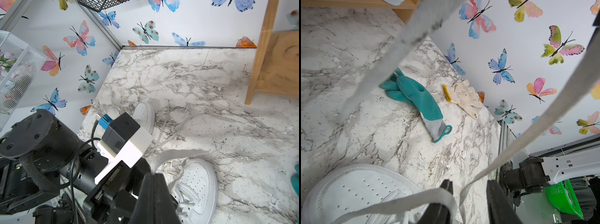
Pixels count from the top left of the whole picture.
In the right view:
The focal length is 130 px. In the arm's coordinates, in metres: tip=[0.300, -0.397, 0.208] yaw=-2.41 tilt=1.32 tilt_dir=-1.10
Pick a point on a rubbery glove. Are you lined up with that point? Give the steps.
Rubbery glove: pixel (414, 97)
Where the gripper would land if lowered vertically: (383, 212)
Offset right in the image ~ -0.032 m (as if seen from straight overhead; perspective puts the point's pixel right of the landing spot)
Offset up in the image ~ 0.192 m
Image right, in the arm's axes = (cos(yaw), sin(yaw)) = (cos(-2.41), sin(-2.41)) = (-0.744, -0.668)
Image up, in the arm's axes = (-sin(yaw), cos(yaw)) = (0.668, -0.744)
Move = offset right * image right + offset up * image up = -0.032 * (-0.744, -0.668) + 0.192 * (0.668, -0.744) = (0.152, -0.121) m
Target = tip + move = (0.300, -0.397) + (0.152, -0.121) = (0.452, -0.518) m
Distance to move = sqrt(0.152**2 + (-0.121)**2) = 0.194 m
Lined up (within 0.02 m)? 0.194 >= 0.02, so no
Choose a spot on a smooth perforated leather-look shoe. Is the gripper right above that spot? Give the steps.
Smooth perforated leather-look shoe: pixel (352, 193)
Where the gripper would land if lowered vertically: (383, 212)
Offset right in the image ~ -0.054 m
Offset up in the image ~ 0.007 m
Image right, in the arm's axes = (cos(yaw), sin(yaw)) = (cos(-2.41), sin(-2.41)) = (-0.744, -0.668)
Image up, in the arm's axes = (-sin(yaw), cos(yaw)) = (0.668, -0.744)
Move = offset right * image right + offset up * image up = -0.054 * (-0.744, -0.668) + 0.007 * (0.668, -0.744) = (0.045, 0.031) m
Target = tip + move = (0.300, -0.397) + (0.045, 0.031) = (0.345, -0.366) m
Distance to move = sqrt(0.045**2 + 0.031**2) = 0.055 m
Lined up (within 0.02 m)? 0.055 >= 0.02, so no
